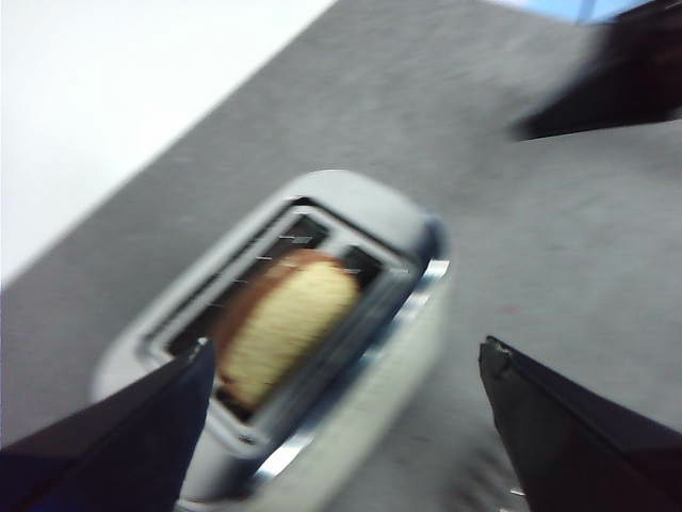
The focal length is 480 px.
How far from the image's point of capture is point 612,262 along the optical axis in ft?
1.691

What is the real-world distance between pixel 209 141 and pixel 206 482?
20.55 inches

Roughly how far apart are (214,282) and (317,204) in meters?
0.098

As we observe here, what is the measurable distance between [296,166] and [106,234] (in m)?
0.262

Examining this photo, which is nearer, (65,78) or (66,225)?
(65,78)

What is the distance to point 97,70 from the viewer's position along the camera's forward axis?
576 mm

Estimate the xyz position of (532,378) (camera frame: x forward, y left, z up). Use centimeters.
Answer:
(10.4, -3.9, -2.6)

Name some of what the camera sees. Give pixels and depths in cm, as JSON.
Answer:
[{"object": "grey table", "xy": [533, 212], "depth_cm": 56.4}, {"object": "toaster", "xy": [411, 321], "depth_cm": 33.0}]

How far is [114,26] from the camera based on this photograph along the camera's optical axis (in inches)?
22.31

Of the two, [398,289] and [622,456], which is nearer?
[622,456]

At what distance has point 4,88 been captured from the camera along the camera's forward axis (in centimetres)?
50.5

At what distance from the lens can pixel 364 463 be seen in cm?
44.3

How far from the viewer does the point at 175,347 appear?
339 millimetres

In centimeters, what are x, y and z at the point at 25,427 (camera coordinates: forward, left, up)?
(51.4, 34.4, -18.1)

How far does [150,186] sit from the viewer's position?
66.3 cm

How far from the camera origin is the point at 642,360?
0.460m

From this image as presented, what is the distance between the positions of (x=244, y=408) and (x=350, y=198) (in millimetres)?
172

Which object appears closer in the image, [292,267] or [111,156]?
[292,267]
